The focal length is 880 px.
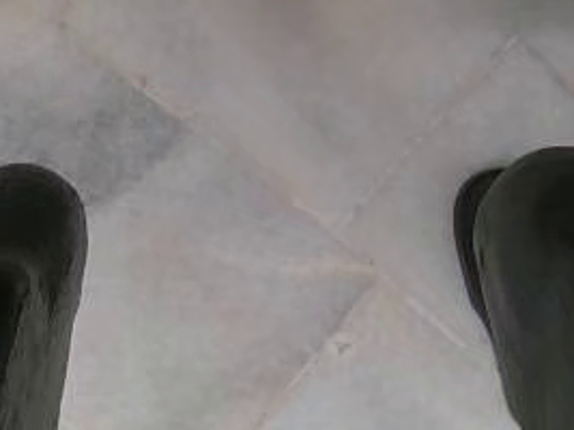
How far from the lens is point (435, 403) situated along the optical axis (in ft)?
2.010

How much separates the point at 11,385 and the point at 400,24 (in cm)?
55.2

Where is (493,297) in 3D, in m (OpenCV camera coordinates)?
(0.023, 0.009, 0.104)

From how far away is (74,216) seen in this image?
0.102m

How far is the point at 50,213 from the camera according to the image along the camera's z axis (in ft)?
0.308

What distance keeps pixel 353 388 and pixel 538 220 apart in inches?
21.22

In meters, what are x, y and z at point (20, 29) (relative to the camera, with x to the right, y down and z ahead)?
(-0.193, -0.134, 0.614)

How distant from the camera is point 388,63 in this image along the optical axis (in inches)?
23.39

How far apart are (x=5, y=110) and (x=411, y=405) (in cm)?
35.4

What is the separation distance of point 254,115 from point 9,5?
19.5 cm

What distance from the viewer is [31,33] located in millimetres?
614

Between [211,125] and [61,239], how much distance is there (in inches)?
20.48

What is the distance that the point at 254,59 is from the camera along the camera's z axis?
1.976 ft

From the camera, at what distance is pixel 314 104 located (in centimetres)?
60.1

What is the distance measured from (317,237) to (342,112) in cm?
8.7

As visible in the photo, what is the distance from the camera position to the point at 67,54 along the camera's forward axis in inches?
24.13

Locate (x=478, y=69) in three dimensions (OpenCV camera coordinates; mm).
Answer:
(125, -97, 589)

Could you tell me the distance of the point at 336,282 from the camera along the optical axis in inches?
24.03
